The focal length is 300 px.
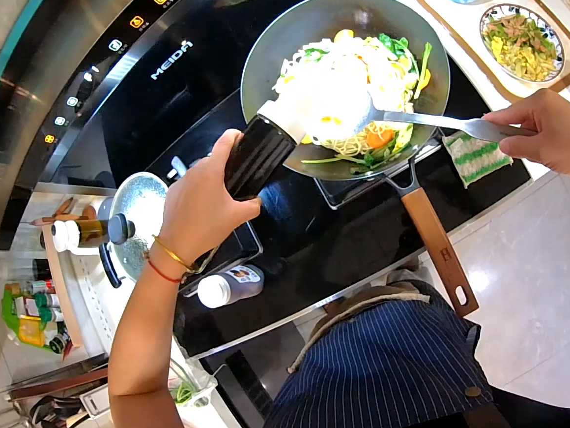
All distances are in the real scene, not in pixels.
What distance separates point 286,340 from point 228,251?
0.86 metres

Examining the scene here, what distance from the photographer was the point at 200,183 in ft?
0.95

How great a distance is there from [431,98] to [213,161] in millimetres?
325

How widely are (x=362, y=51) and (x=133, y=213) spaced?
489mm

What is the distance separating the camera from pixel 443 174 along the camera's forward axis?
0.71 m

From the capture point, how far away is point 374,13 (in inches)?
16.48

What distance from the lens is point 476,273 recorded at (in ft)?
3.61

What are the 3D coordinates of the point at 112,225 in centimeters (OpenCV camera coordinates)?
(-30.1, 2.1, 46.5)

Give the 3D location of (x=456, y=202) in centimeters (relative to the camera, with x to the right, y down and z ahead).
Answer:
(44.7, -3.1, 70.5)

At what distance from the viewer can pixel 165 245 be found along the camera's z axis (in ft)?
0.90

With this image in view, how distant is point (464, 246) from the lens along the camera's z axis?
3.654 ft

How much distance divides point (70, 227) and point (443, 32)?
983 millimetres

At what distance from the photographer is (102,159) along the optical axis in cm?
79.3

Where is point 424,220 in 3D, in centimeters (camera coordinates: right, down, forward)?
(17.2, 0.8, 35.0)

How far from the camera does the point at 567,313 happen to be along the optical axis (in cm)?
85.8

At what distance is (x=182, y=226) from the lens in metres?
0.28
